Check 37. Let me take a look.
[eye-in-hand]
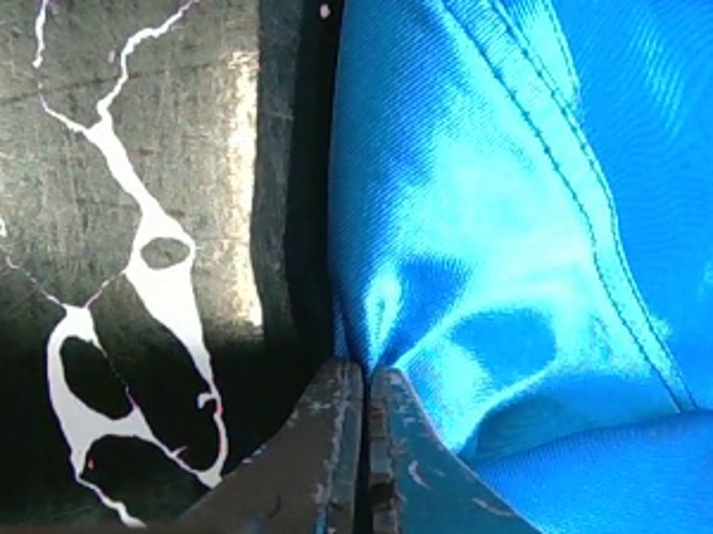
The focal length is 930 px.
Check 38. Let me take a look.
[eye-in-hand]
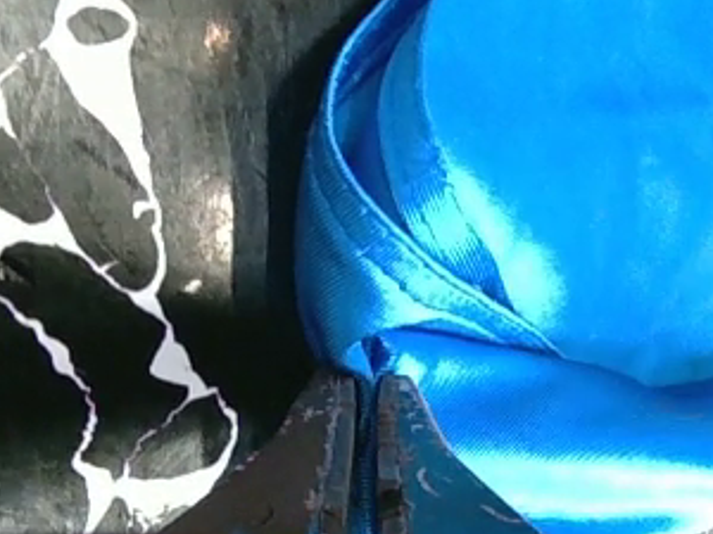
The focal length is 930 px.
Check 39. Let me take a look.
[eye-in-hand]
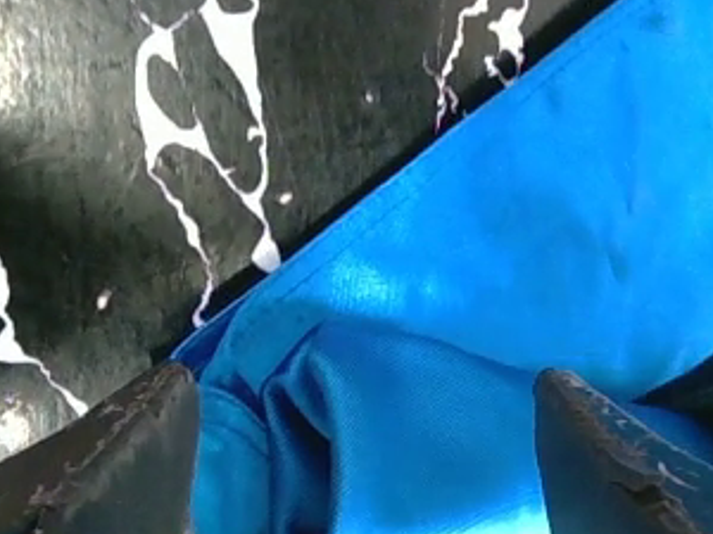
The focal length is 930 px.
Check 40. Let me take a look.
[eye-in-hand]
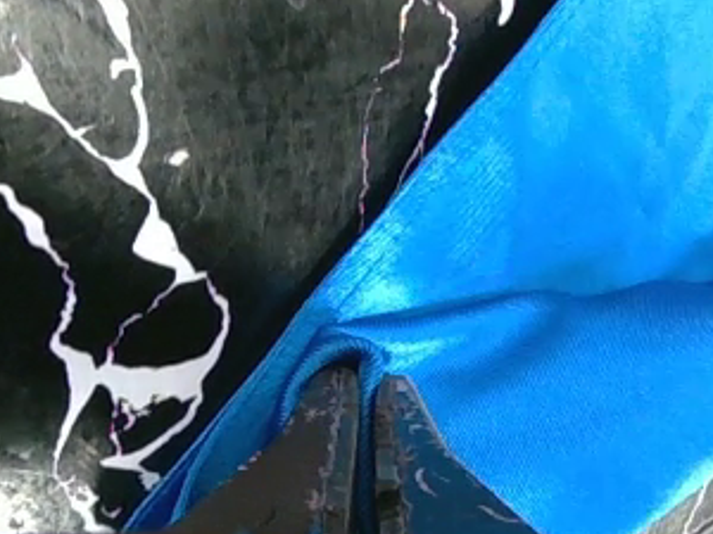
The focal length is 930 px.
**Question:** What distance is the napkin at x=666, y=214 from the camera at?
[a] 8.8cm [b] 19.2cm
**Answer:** [b] 19.2cm

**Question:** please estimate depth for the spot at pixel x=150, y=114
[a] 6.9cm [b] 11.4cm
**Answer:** [b] 11.4cm

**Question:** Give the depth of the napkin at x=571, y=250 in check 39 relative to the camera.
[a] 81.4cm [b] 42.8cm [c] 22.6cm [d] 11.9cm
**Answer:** [c] 22.6cm

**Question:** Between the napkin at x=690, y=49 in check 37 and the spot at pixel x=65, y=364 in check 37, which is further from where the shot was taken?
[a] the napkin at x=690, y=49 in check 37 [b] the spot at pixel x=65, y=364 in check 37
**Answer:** [a] the napkin at x=690, y=49 in check 37

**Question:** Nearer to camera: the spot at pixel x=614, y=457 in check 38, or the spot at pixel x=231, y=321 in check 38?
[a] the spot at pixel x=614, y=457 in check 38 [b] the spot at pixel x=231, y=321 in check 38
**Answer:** [b] the spot at pixel x=231, y=321 in check 38

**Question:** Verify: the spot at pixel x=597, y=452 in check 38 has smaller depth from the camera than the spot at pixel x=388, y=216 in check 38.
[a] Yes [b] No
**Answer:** [b] No

